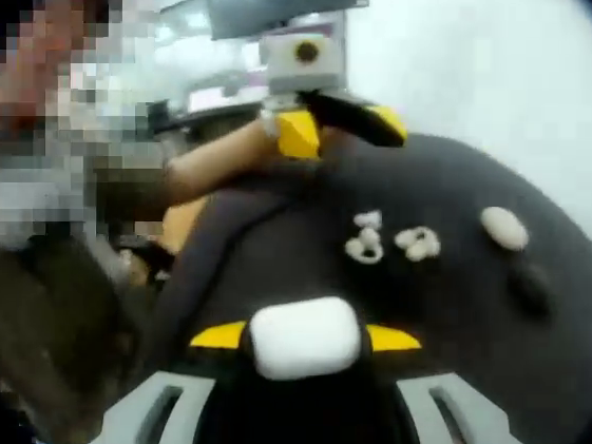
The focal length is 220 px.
the white charging case at pixel 303,335 distance from pixel 369,153 ... 396 mm
point-to-point distance pixel 183,330–pixel 319,352 ... 102 mm
camera-to-white charging case at pixel 303,335 distance ... 81 mm
pixel 482,140 camera distance ... 485 mm
pixel 319,352 camera range ... 75 mm
closer to camera (pixel 252,286 vs pixel 369,153) ... pixel 252,286
